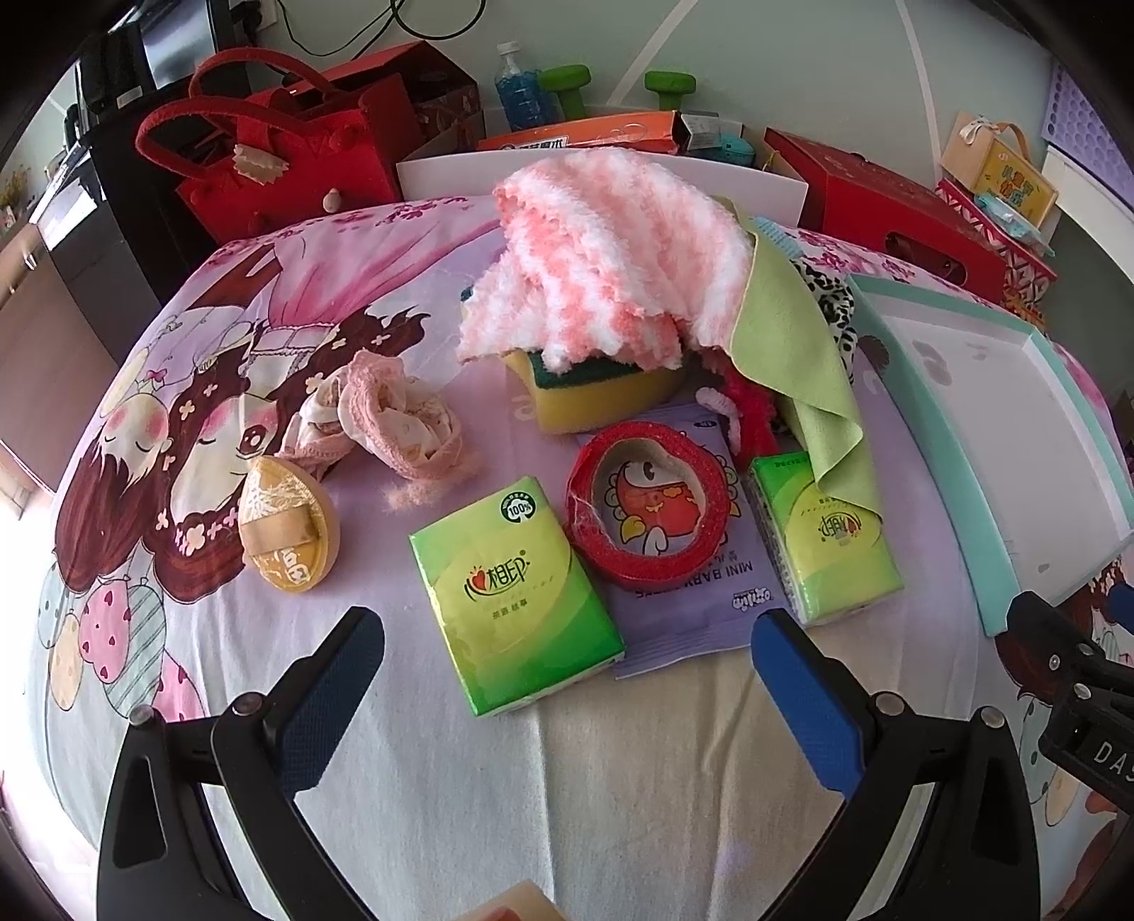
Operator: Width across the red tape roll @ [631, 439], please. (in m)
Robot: 0.052 metres
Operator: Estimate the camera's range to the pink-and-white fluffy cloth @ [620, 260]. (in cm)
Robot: 12.9 centimetres
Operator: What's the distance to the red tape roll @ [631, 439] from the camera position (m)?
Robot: 0.146 metres
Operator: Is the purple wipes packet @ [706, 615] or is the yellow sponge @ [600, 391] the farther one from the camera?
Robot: the yellow sponge
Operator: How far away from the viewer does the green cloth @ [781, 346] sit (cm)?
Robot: 12.6 centimetres
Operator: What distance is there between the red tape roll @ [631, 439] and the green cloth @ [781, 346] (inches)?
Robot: 2.4 inches
